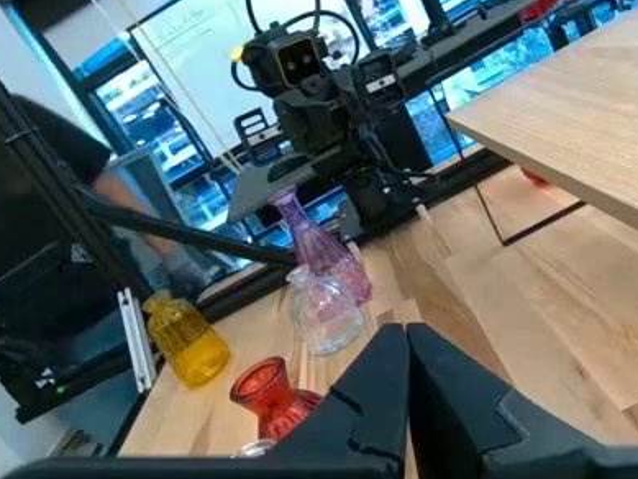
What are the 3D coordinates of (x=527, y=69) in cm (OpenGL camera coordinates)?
(18.5, 15.0, -46.1)

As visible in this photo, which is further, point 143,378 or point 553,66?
point 143,378

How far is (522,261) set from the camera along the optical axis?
0.480 m

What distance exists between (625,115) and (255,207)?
0.888 meters

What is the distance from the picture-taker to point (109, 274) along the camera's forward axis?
0.770 metres

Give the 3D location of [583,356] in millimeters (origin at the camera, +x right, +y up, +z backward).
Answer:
(174, -77, -335)

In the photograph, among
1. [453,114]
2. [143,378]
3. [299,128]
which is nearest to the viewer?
[453,114]

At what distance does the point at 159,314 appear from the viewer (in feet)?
2.007

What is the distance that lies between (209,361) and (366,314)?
199 millimetres

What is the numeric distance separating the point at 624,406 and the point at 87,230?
685 mm

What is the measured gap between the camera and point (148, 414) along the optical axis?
632 millimetres

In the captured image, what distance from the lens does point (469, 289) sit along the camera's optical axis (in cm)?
48.7

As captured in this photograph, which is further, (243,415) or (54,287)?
(54,287)

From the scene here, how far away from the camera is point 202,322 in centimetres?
63.9

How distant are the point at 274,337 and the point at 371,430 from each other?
58.1cm

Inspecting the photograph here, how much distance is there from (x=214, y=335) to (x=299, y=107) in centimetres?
28.7

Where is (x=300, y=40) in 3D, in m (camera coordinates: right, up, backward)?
(-0.018, 0.209, -0.566)

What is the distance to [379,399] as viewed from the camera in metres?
0.071

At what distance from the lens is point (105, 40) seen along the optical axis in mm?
3491

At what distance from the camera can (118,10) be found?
342.6 cm

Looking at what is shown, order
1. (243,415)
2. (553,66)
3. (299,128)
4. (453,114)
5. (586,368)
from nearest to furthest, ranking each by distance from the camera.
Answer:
(586,368) < (553,66) < (453,114) < (243,415) < (299,128)

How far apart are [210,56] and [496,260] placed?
10.455 feet

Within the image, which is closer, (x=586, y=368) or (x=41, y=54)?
(x=586, y=368)
